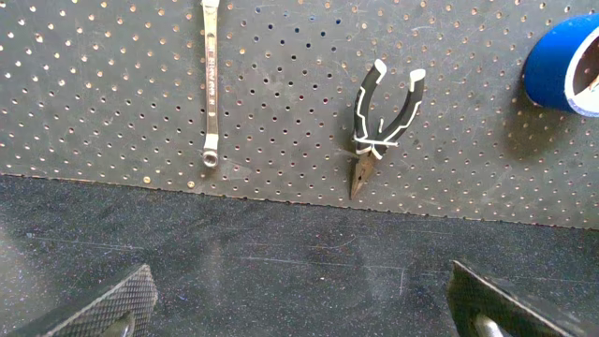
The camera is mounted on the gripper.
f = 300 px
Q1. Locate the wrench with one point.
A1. (211, 84)

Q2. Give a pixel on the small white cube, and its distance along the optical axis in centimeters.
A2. I don't see any small white cube in this image.

